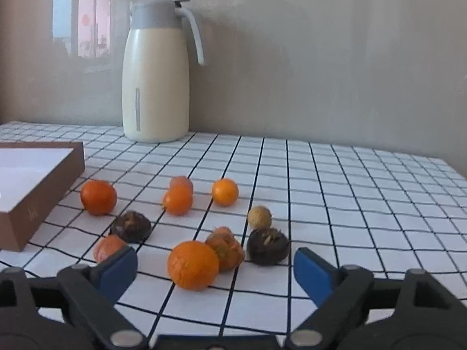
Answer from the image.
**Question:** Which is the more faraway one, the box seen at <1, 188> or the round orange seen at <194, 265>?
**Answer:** the box

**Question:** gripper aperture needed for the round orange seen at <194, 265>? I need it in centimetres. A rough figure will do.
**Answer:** ~4 cm

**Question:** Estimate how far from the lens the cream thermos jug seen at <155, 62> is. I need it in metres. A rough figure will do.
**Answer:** ~0.51 m

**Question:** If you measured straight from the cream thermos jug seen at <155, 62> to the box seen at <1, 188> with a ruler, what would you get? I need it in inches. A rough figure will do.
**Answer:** ~13 in

